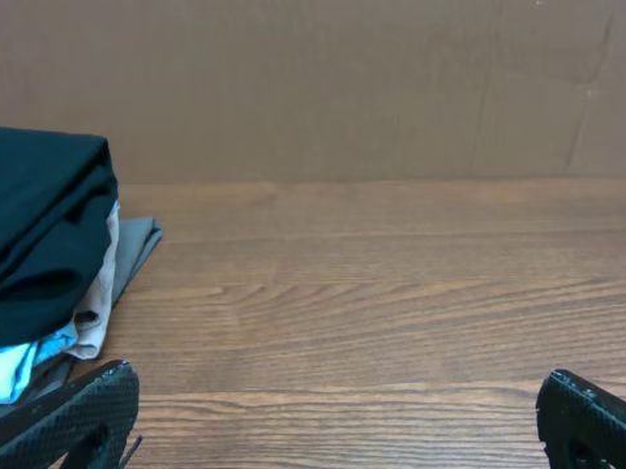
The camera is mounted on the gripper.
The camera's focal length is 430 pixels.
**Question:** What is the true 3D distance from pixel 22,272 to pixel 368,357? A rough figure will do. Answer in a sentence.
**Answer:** As the crow flies, pixel 22,272 to pixel 368,357 is 10 inches.

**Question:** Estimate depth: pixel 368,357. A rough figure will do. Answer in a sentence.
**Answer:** Along the camera's viewing axis, pixel 368,357 is 13 inches out.

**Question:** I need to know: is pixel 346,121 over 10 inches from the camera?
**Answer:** Yes.

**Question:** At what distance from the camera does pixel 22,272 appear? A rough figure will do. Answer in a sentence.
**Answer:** The depth of pixel 22,272 is 11 inches.

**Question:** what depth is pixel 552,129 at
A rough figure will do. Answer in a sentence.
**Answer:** Seen from the camera, pixel 552,129 lies at a depth of 22 inches.

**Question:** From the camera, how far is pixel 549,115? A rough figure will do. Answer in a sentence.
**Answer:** Pixel 549,115 has a depth from the camera of 22 inches.

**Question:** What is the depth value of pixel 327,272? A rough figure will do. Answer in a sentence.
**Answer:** In this image, the depth of pixel 327,272 is roughly 16 inches.

